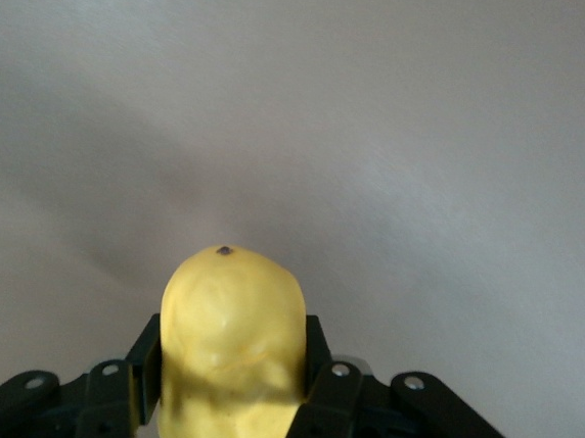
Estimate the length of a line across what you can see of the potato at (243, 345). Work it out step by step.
True size ≈ 4.7 cm
Edge pixels: (161, 344), (306, 347)
Size in pixels = √((306 - 161)² + (347 - 344)²) = 145 px
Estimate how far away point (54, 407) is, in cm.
10.5
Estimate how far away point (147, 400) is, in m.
0.131
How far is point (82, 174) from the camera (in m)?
0.240
